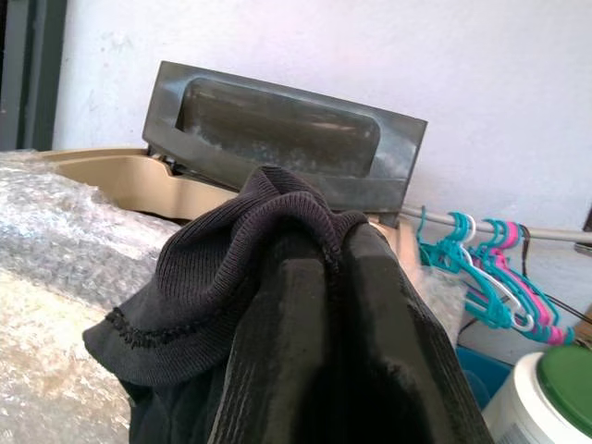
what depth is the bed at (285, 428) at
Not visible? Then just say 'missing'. missing
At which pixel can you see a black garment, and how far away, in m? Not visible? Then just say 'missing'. (241, 268), 0.082 m
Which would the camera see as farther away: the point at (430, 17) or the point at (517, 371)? the point at (430, 17)
